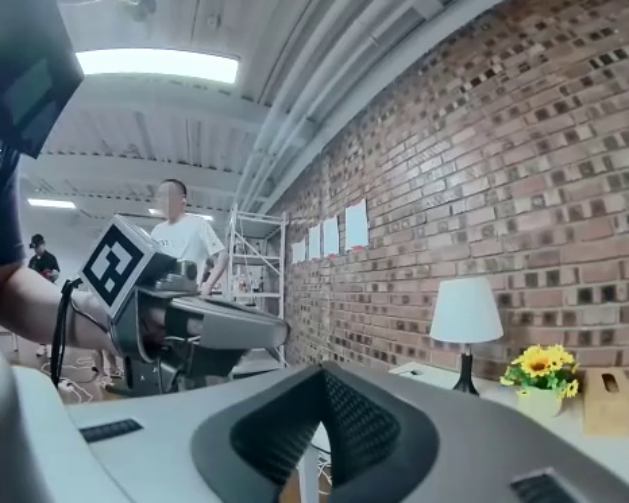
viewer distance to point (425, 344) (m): 0.74
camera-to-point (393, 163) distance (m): 1.01
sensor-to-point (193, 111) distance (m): 1.57
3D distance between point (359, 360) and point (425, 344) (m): 0.47
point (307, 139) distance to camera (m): 2.01
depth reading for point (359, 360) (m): 1.08
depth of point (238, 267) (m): 2.42
